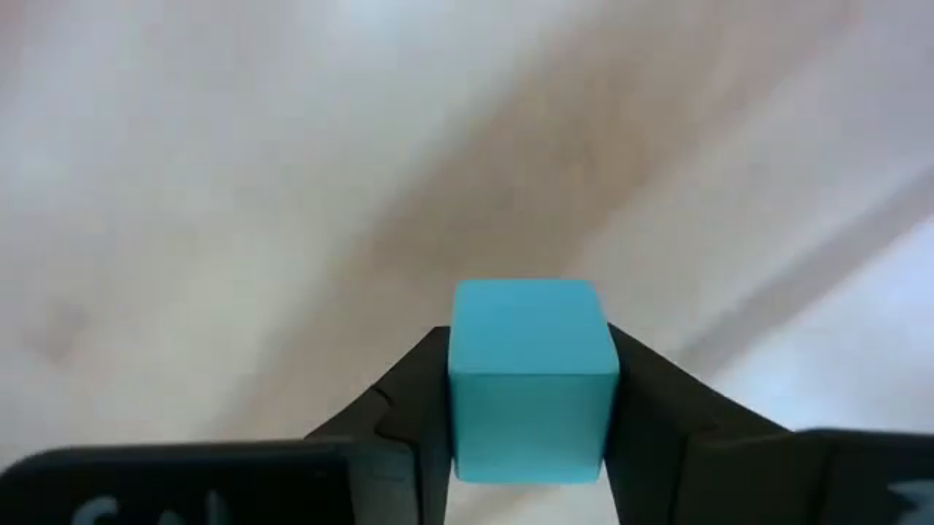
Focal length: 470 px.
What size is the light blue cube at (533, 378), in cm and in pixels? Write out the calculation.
Physical span ~ 4.0 cm
Edges: (533, 280), (533, 483)
Span in the image = 483 - 280 = 203 px
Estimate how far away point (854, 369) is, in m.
0.14
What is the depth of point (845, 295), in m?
0.13
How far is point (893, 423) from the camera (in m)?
0.14
